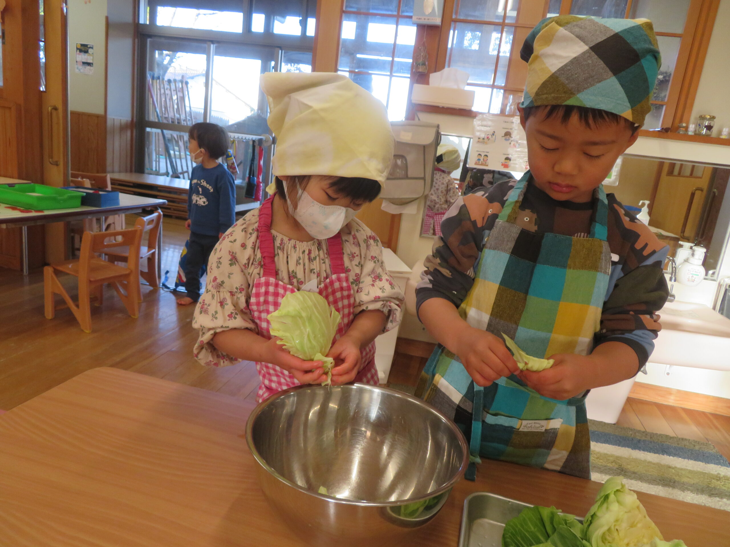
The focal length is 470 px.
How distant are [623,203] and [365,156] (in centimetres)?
243

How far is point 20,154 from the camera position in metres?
3.90

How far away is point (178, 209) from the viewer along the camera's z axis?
7164 mm

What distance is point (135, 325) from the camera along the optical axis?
340 centimetres

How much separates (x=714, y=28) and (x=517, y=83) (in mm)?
1092

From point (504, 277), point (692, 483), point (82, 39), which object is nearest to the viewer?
point (504, 277)

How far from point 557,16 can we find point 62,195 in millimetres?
3503

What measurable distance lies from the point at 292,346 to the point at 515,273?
47cm

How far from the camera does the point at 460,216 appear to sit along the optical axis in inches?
38.4

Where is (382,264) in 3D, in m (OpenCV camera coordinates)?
(0.05, -0.02, 1.24)

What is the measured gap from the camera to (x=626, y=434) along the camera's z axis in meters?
2.70

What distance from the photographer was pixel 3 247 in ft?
13.8

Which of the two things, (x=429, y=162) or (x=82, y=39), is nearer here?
(x=429, y=162)

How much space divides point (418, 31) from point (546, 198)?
257 centimetres

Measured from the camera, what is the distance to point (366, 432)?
2.76 feet

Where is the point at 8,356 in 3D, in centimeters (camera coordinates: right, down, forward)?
(-209, 49, 273)

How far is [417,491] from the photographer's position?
0.78 metres

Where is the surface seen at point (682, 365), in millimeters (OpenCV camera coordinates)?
(1660, 479, 2432)

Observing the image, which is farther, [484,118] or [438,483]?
[484,118]

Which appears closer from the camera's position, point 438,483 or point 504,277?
point 438,483

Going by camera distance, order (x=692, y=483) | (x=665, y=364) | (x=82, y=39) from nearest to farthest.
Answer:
(x=692, y=483) < (x=665, y=364) < (x=82, y=39)

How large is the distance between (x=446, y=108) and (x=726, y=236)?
186cm

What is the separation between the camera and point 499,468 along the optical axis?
0.87 meters
